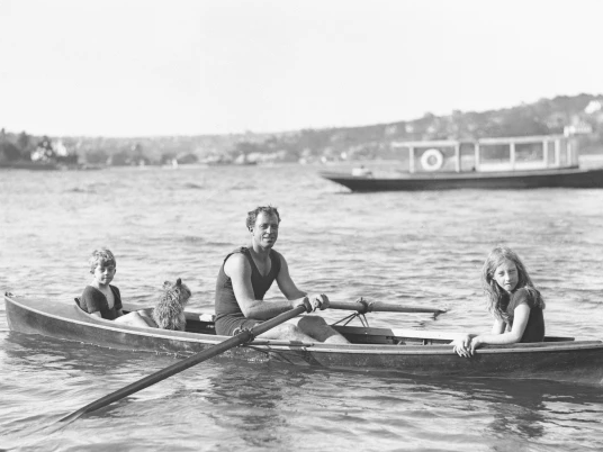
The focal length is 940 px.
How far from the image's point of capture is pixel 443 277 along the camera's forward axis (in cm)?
1890

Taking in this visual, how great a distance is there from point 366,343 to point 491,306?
1894 millimetres

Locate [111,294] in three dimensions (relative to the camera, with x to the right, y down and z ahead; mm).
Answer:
(-2212, 794, 10928)

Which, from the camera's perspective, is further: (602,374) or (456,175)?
(456,175)

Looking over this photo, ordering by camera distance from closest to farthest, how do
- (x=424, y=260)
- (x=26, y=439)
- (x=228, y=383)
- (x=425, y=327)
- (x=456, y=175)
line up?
1. (x=26, y=439)
2. (x=228, y=383)
3. (x=425, y=327)
4. (x=424, y=260)
5. (x=456, y=175)

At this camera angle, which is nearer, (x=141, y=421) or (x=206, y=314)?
(x=141, y=421)

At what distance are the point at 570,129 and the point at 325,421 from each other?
4963 centimetres

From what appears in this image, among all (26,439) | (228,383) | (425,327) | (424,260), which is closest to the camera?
(26,439)

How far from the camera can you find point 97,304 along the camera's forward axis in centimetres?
1070

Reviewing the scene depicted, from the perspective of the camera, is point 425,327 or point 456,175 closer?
point 425,327

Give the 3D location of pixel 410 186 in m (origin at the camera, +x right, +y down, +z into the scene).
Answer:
(6.18, -2.27, 54.07)

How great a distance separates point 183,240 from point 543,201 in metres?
21.7

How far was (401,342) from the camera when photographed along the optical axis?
9.97m

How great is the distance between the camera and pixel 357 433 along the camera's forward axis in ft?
25.2

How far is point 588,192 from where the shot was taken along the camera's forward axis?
53547mm

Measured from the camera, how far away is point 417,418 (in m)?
8.08

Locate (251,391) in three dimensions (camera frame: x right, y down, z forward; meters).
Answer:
(-0.49, 1.61, 9.13)

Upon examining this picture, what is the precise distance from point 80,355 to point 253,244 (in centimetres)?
294

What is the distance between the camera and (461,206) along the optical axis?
43.8m

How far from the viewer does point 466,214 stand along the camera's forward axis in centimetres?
3889

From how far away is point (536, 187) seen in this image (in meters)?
53.2

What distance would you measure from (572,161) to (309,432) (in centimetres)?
5036

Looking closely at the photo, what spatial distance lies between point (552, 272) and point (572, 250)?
5.14m
